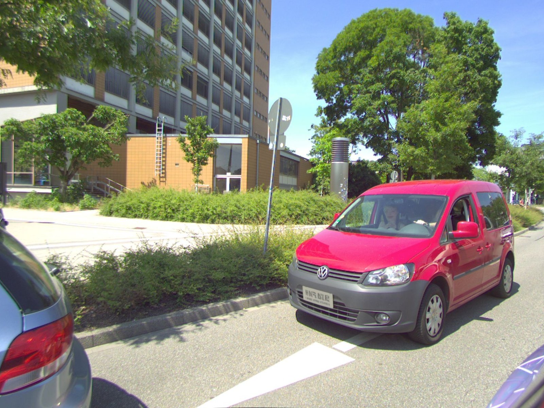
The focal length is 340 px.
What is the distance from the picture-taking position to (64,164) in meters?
24.4

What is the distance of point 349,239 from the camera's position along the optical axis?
4.06m

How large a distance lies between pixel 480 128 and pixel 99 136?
33.1m

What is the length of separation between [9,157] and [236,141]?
17047 millimetres

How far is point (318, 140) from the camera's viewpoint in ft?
73.6

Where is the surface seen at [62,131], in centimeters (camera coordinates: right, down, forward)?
(-1207, -400, 1887)

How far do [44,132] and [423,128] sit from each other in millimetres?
20262

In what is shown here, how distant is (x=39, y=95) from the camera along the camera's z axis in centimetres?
435

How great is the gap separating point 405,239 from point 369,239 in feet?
1.25

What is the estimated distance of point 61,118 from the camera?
66.8 feet

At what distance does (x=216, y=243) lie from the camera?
5.89 meters

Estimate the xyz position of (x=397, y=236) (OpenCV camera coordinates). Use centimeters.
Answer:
(143, 36, 393)

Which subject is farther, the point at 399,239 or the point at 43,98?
the point at 43,98

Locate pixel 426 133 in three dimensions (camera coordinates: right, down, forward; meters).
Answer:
(4.83, -2.12, 10.80)

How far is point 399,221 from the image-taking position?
5.54 m

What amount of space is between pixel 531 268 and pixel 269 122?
6653 mm

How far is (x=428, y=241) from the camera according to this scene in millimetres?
3763

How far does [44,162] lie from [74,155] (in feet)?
5.93

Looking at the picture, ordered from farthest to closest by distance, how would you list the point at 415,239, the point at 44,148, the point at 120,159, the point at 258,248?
the point at 120,159
the point at 44,148
the point at 258,248
the point at 415,239

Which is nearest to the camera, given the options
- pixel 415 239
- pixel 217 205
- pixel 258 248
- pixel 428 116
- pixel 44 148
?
pixel 415 239

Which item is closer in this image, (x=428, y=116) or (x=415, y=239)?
(x=415, y=239)

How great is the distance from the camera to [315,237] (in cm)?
449

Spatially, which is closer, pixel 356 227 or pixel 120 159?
pixel 356 227
